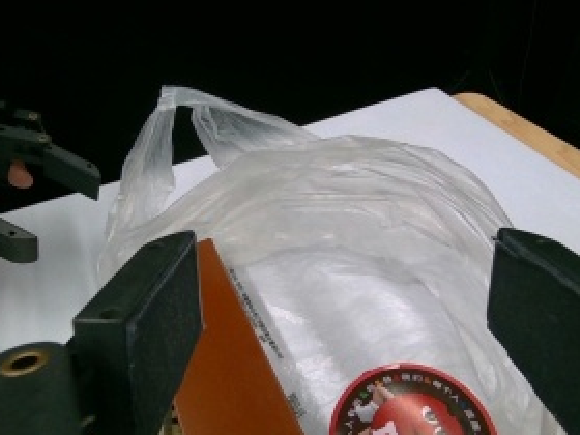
The distance separating point (x=164, y=218) and the red-lidded tub located at (x=413, y=421) is roughly 0.192 m.
The real-world distance between point (x=545, y=386) and point (x=384, y=208) is approximately 0.196 m.
The estimated depth of the red-lidded tub located at (x=413, y=421) from the camera is 0.169 m.
Along the camera's viewing axis, point (x=170, y=307) is 0.081 m out.
Relative to the camera, point (x=545, y=386) sits at a depth of 0.078 m.
The actual distance between point (x=245, y=398) and point (x=170, y=307) is close to 0.139 m.
Straight-line distance, point (x=342, y=181) to point (x=328, y=179): 0.009 m.
